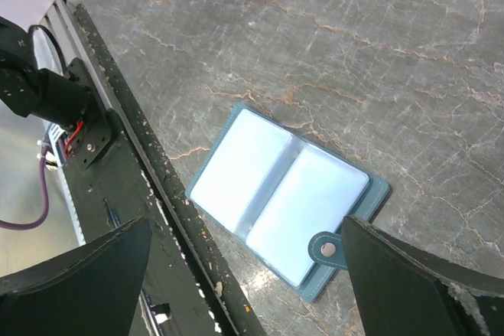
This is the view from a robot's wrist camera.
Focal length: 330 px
Is the card holder at pixel (285,201) to your left, gripper-wise?

No.

Along the gripper's axis, how far is the card holder at pixel (285,201) ahead of the jaws? Answer in cm. Use a full sentence.

Along where the gripper points, the separation between its tips and the card holder at pixel (285,201) is 7.5 cm.

